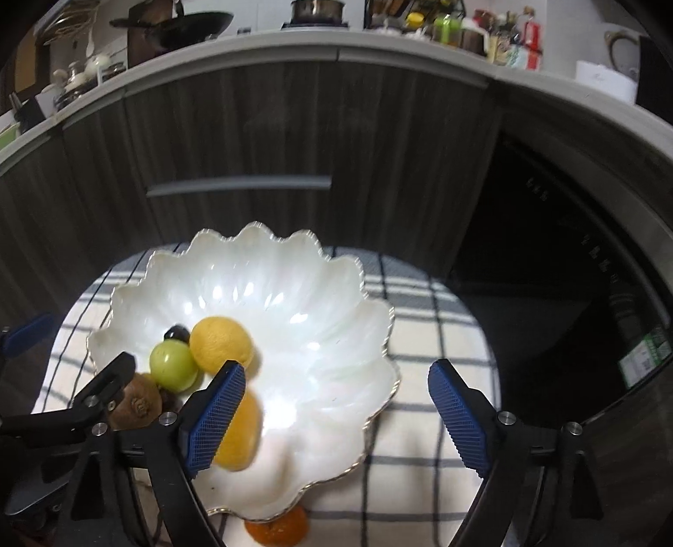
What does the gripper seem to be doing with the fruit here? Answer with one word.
Sorting
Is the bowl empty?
No, there are several pieces of fruit in it.
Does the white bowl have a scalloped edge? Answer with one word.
Yes
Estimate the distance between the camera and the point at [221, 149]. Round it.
~61 cm
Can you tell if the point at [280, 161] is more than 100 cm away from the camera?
No
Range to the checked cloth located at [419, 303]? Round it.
~31 cm
